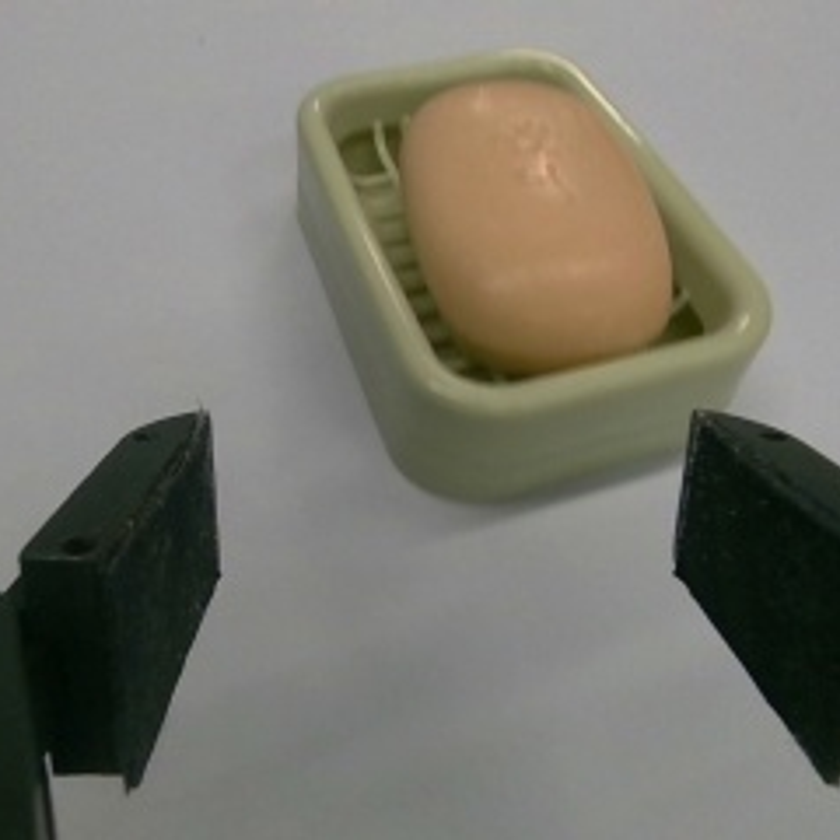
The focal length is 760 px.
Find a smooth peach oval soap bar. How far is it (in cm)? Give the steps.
Location: (530, 208)
Edge pixels: (418, 251), (649, 193)
Apparent span = √((649 − 418)² + (251 − 193)²) = 238 px
True span ≈ 5.4 cm
Depth = focal length × true span ÷ apparent span = 760 × 5.4 ÷ 238 = 17.2 cm
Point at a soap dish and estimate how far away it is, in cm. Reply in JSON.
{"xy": [495, 435], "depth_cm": 15.2}
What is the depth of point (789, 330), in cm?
20.0
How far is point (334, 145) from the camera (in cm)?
20.8
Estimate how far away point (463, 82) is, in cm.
21.5
